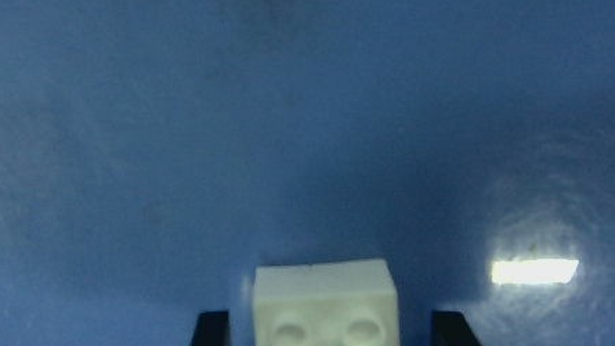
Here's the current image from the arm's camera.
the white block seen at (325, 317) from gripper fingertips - 1 inch
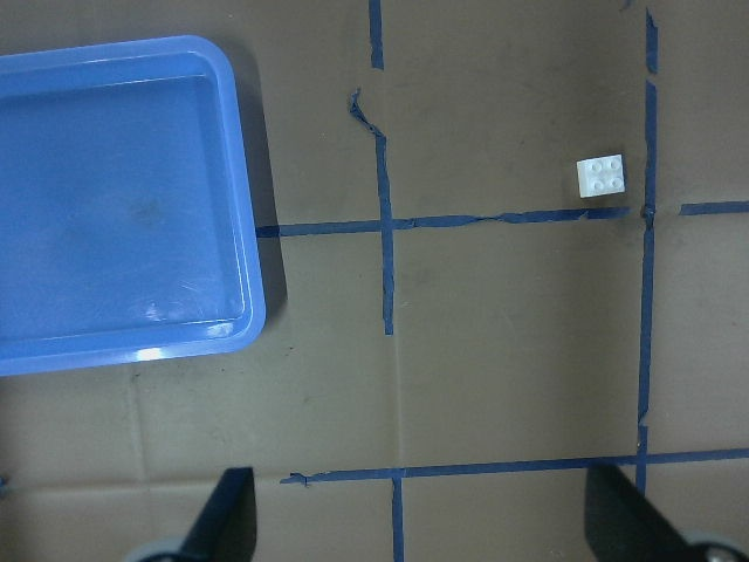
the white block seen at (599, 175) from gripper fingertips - 15 inches
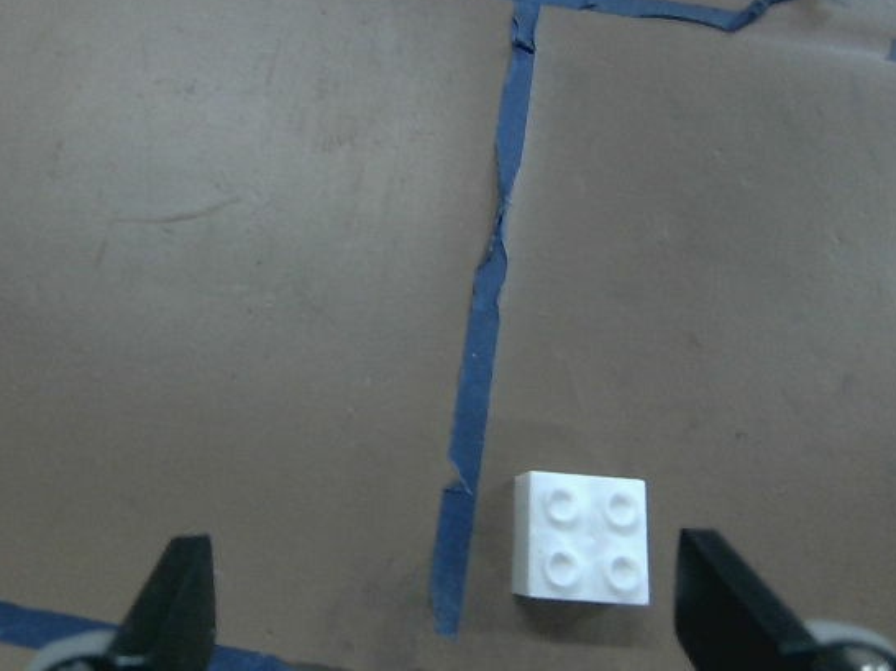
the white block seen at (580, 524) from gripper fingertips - 2 inches
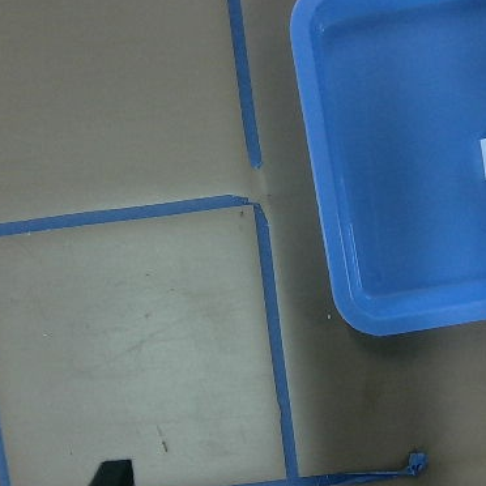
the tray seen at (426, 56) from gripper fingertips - 15 inches
